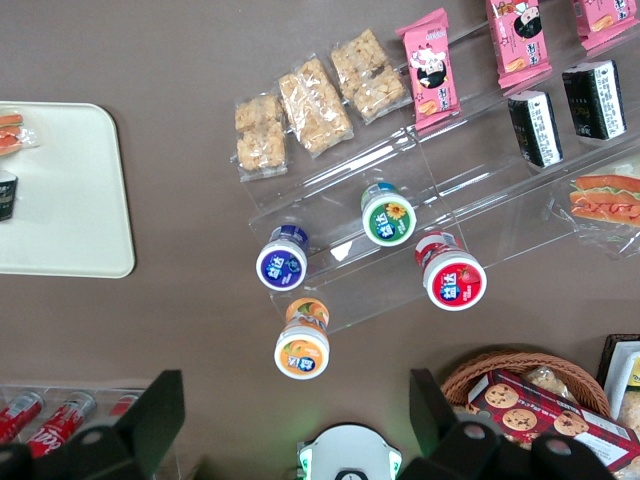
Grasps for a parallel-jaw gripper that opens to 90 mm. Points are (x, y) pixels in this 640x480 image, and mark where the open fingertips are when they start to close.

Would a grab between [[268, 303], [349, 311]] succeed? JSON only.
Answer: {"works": false, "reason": "slips"}

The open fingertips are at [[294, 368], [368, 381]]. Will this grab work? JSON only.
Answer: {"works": false, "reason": "slips"}

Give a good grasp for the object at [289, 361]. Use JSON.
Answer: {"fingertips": [[270, 335], [338, 346]]}

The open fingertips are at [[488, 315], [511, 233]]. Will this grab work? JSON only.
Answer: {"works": false, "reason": "misses"}

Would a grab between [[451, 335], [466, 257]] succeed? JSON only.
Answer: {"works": false, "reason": "finger_hits_object"}

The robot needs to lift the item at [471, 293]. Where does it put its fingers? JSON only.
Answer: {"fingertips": [[415, 291], [483, 252]]}

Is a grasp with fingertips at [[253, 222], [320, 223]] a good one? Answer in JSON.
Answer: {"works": false, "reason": "misses"}

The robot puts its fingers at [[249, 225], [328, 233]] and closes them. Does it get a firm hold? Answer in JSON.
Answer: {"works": false, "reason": "slips"}

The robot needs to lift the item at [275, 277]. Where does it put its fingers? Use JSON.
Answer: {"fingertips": [[252, 262], [319, 256]]}

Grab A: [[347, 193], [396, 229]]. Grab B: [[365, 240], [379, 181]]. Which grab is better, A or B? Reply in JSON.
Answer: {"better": "B", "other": "finger_hits_object"}

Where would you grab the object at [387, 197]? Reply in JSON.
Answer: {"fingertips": [[355, 227], [418, 200]]}

